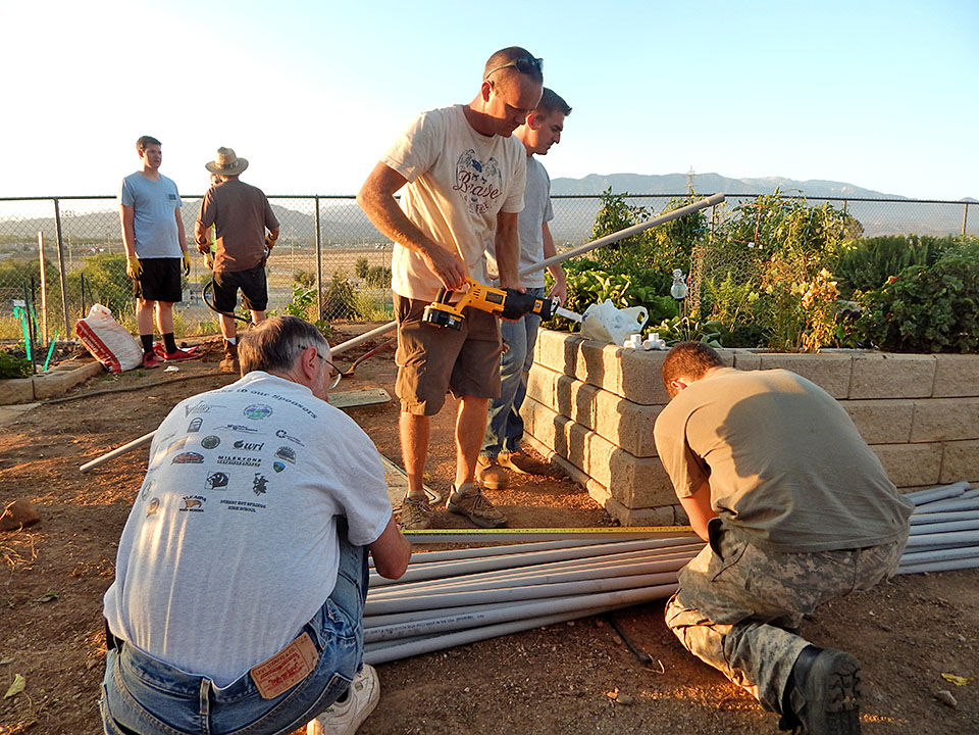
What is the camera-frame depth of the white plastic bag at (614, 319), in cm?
391.4
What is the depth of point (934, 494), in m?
3.748
